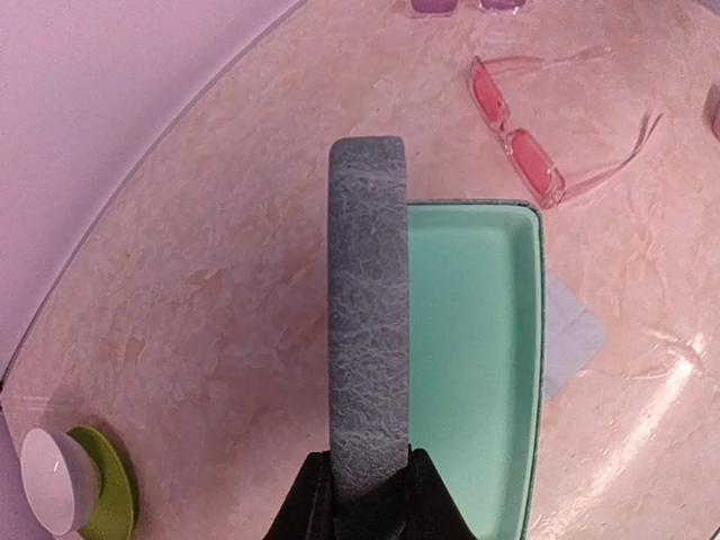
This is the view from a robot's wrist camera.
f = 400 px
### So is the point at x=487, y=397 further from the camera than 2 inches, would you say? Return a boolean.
true

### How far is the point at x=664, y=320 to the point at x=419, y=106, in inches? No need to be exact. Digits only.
11

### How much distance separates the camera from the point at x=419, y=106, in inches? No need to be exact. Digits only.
14

